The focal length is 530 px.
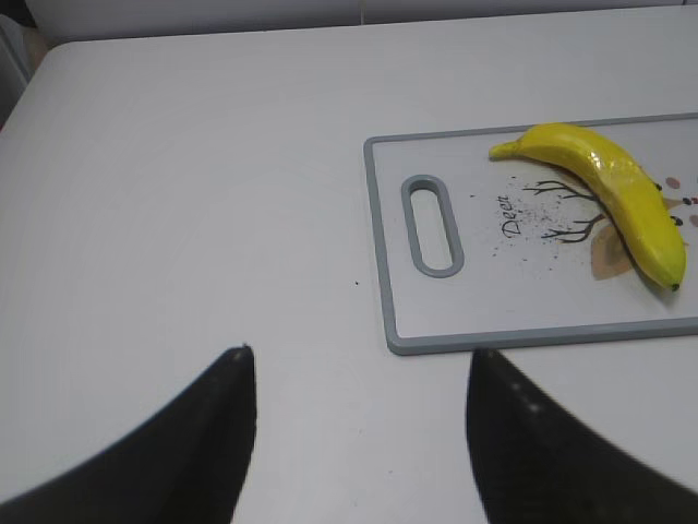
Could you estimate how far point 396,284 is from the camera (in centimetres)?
39.8

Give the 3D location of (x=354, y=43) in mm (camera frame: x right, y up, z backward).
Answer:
(3, 234, -620)

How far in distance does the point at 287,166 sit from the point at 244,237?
89 millimetres

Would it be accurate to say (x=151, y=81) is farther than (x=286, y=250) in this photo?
Yes

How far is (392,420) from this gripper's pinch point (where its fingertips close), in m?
0.234

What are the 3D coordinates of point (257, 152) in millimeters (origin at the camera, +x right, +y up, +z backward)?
(-89, 88, -505)

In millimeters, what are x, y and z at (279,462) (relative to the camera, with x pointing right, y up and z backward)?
(-44, -131, -326)

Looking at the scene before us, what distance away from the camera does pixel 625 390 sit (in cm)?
34.8

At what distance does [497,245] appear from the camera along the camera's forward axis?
0.417m

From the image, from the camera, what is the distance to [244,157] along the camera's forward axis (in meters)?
0.500

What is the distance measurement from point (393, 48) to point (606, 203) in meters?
0.305

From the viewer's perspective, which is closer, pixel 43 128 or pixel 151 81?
pixel 43 128

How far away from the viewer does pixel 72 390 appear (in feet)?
1.178

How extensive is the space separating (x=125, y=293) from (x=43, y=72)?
13.65 inches

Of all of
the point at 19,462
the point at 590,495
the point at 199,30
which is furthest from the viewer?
the point at 199,30

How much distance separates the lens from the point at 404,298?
0.389 metres

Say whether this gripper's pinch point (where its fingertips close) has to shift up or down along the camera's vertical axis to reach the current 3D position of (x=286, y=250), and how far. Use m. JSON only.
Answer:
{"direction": "up", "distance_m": 0.029}

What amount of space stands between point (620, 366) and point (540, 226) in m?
0.121

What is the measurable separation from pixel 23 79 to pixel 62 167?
0.211 m

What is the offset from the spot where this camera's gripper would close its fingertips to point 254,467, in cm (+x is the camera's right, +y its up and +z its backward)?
(-6.1, -10.1, -20.4)

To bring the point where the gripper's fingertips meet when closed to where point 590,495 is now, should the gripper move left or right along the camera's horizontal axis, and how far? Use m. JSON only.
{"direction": "right", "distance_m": 0.027}

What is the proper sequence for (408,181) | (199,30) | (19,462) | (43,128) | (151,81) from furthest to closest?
(199,30) → (151,81) → (43,128) → (408,181) → (19,462)

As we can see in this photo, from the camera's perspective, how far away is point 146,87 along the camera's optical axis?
57.6 centimetres

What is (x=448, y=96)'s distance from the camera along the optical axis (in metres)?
0.549

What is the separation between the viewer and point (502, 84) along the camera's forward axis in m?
0.558

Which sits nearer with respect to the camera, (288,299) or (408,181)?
(288,299)

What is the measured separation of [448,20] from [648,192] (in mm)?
346
